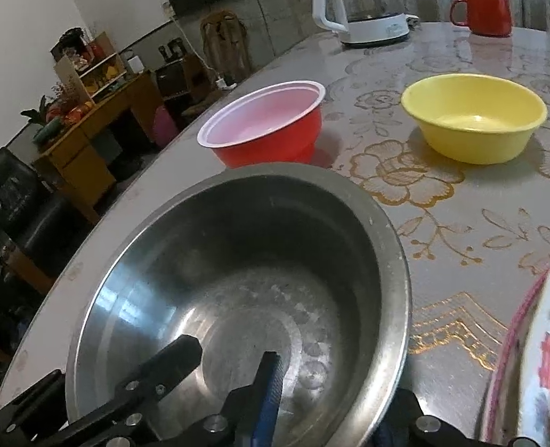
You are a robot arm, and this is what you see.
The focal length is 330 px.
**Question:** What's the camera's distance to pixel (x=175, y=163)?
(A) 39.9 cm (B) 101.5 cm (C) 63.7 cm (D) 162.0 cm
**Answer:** A

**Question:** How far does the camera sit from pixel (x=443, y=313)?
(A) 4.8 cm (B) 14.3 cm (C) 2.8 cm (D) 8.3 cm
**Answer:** B

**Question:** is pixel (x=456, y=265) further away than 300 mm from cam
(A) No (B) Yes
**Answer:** A

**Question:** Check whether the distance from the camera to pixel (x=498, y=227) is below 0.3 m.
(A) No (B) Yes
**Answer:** B

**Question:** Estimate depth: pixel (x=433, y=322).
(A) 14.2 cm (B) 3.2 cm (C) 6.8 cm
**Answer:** A

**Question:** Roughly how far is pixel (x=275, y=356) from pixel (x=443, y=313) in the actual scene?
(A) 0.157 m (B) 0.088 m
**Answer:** B

